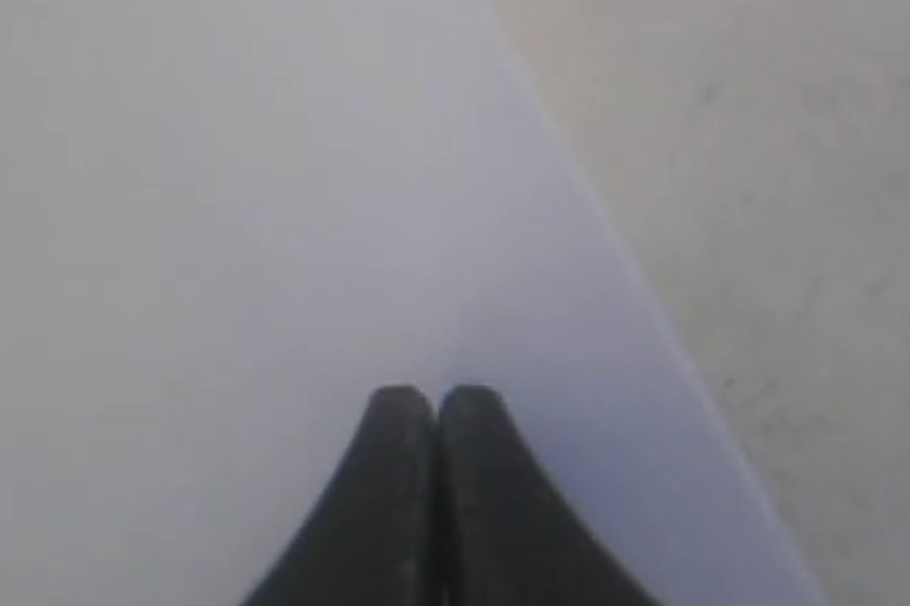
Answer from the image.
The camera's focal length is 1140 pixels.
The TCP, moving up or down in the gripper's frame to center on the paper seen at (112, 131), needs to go 0.026 metres up.
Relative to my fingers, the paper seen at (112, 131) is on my left.
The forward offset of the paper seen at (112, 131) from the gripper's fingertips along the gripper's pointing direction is 0.043 metres.
